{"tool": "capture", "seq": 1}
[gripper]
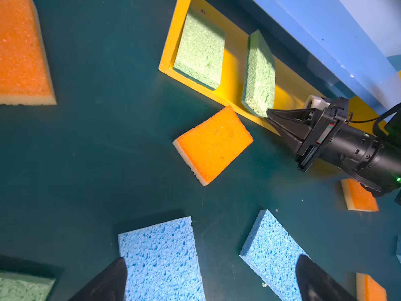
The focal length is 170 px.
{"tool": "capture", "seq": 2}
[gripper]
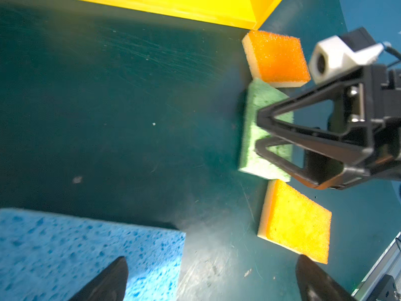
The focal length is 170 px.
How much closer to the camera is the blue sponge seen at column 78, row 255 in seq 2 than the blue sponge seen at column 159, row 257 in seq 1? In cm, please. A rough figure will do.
5 cm
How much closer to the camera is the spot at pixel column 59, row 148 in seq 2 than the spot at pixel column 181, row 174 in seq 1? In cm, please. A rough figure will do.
8 cm
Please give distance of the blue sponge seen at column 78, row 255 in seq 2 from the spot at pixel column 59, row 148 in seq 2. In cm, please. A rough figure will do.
roughly 8 cm
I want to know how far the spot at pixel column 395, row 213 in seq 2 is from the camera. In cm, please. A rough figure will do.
roughly 37 cm
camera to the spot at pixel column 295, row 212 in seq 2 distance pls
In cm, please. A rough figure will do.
roughly 20 cm
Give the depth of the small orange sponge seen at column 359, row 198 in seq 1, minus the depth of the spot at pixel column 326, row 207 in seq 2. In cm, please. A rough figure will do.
10 cm
